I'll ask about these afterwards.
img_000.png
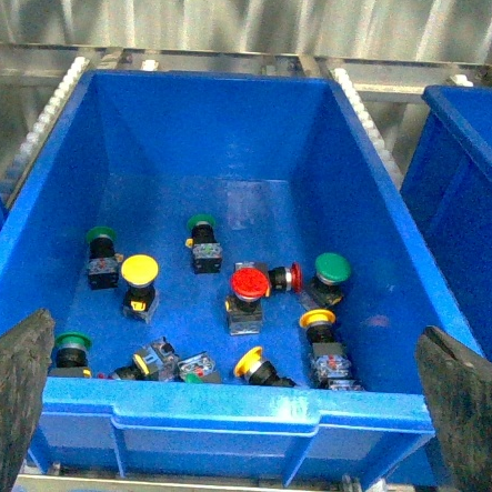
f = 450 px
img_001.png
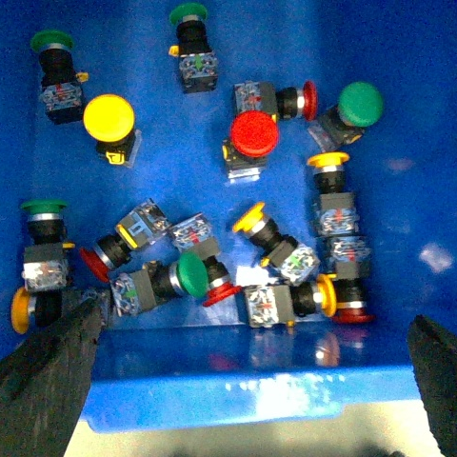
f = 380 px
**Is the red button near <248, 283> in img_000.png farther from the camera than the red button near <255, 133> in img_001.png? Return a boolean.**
True

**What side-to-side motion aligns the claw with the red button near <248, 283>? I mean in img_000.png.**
2 in to the right

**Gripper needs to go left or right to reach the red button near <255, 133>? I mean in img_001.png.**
Right

